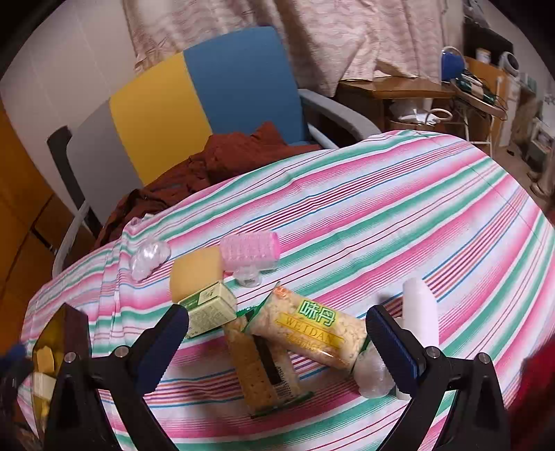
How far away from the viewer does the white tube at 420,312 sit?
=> 12.7 centimetres.
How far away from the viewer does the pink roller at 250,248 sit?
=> 23.1 centimetres.
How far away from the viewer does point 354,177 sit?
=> 30.2 centimetres.
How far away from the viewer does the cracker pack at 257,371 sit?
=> 16.0 centimetres.
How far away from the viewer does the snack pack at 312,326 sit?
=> 16.8 centimetres.
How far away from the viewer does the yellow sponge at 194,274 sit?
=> 22.3 centimetres.
